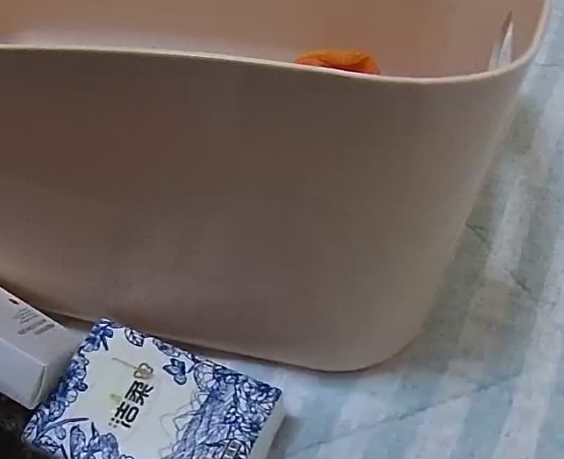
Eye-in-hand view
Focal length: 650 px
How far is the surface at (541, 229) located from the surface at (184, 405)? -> Roughly 161mm.
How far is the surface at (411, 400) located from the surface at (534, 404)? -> Roughly 41mm.
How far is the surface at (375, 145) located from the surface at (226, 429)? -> Roughly 85mm.
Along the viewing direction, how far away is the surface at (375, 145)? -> Roughly 132mm.
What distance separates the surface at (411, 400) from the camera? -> Roughly 197mm.
